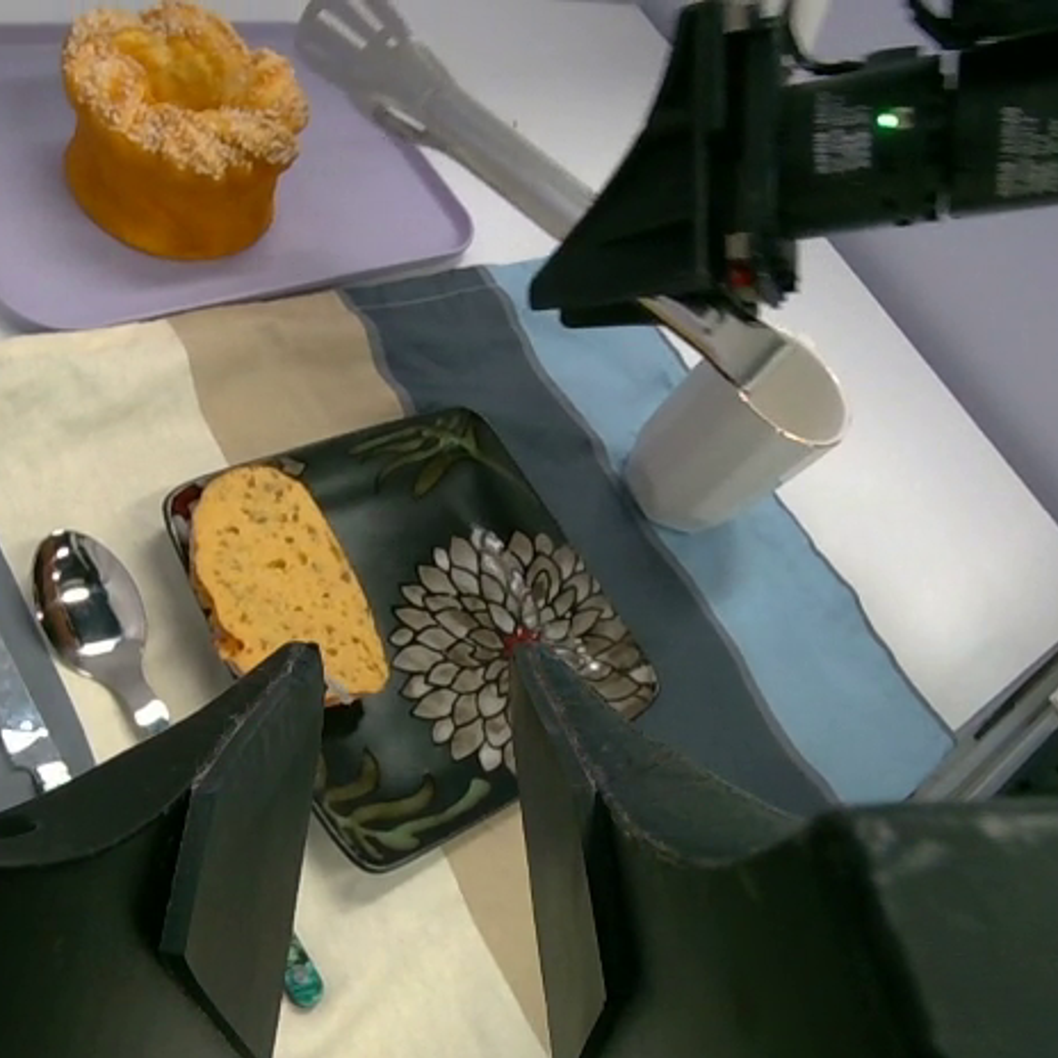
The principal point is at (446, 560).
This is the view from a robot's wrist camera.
Operator: Could you estimate the x, y, z coordinates of the white cup relative to the camera? I'd like them in mm, and the axes are x right, y down, z forward.
Robot: 143, -60, 465
